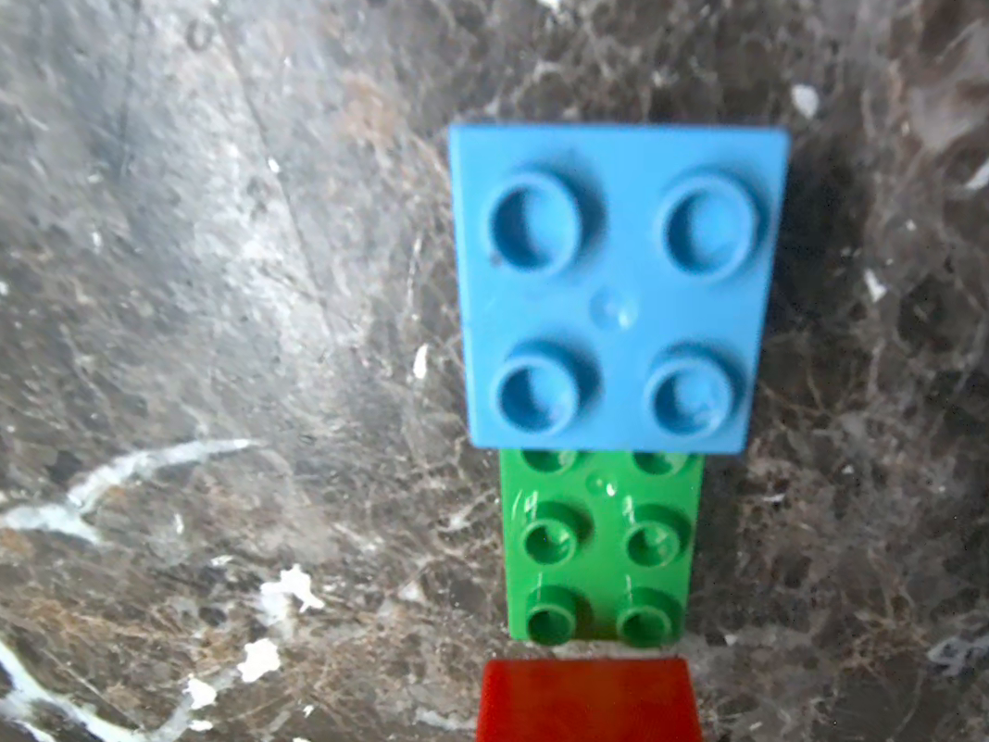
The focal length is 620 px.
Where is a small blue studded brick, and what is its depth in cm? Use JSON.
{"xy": [613, 224], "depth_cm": 6.1}
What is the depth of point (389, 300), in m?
0.105
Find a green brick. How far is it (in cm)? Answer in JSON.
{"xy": [600, 509], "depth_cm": 9.8}
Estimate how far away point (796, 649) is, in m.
0.140
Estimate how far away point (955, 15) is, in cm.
8.5
